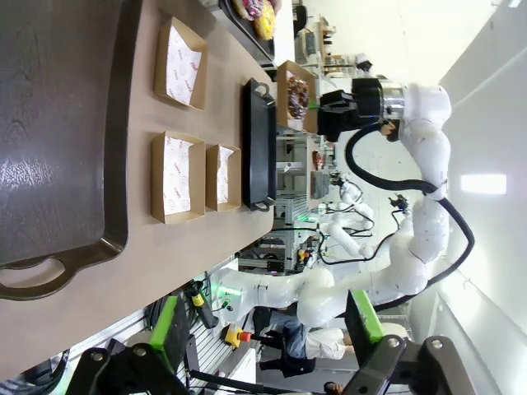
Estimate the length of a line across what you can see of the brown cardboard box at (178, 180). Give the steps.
True size ≈ 15.7 cm
Opposite edges: (178, 132), (178, 222)
Size in pixels = 222 - 132 = 90 px
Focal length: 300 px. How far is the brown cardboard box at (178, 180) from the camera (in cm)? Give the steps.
Distance = focal length × true size / size in pixels = 300 × 15.7 / 90 = 52.3 cm
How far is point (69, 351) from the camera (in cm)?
38.8
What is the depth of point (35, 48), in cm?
21.5
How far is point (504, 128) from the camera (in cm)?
198.5
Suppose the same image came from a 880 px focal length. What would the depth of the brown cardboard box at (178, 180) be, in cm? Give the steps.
Distance = focal length × true size / size in pixels = 880 × 15.7 / 90 = 153.5 cm
